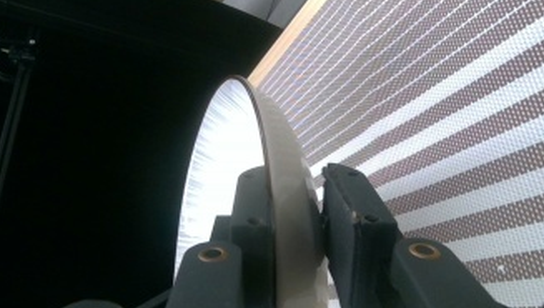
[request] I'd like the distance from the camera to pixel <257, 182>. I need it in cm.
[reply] 9.5 cm
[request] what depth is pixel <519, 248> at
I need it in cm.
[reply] 16.5 cm
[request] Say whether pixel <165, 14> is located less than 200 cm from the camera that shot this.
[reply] Yep
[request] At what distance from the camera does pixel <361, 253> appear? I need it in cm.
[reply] 7.3 cm
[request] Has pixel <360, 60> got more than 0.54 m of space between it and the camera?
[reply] Nope
